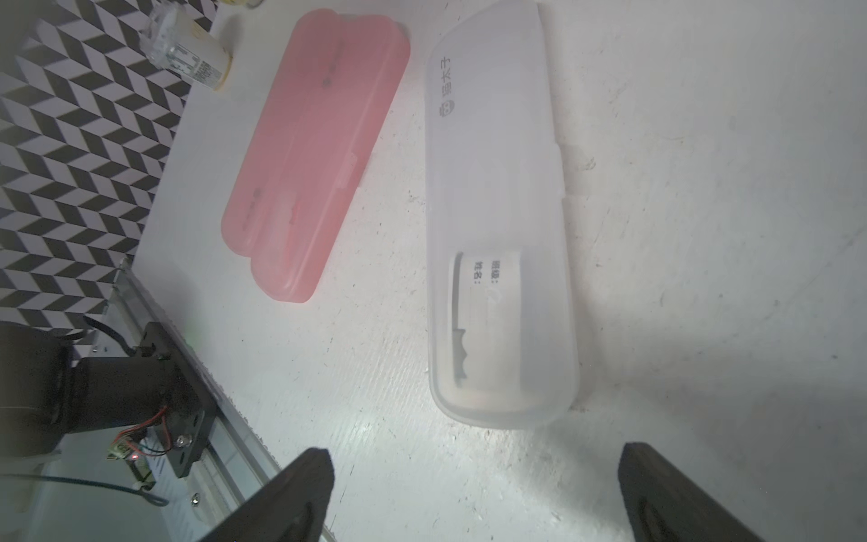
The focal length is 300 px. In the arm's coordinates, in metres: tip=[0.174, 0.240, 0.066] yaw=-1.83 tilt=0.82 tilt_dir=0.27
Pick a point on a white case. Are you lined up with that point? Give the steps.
White case: pixel (504, 364)
Where the gripper would land if lowered straight down: (509, 423)
Offset right in the picture: about -0.002 m
Offset up in the picture: about 0.024 m
Picture right, in the arm's axes = (cos(yaw), sin(yaw)) = (cos(-1.83), sin(-1.83)) = (-0.256, -0.967)
Picture up, in the arm's axes = (-sin(yaw), cos(yaw)) = (0.967, -0.256)
Move = offset right * picture right + offset up * picture up = -0.002 * (-0.256, -0.967) + 0.024 * (0.967, -0.256) = (0.024, -0.004) m
Target = tip + move = (0.174, 0.240) + (0.024, -0.004) = (0.198, 0.236) m
Distance to move = sqrt(0.024^2 + (-0.004)^2) = 0.024 m
Lined up (within 0.02 m)? 0.024 >= 0.02, so no
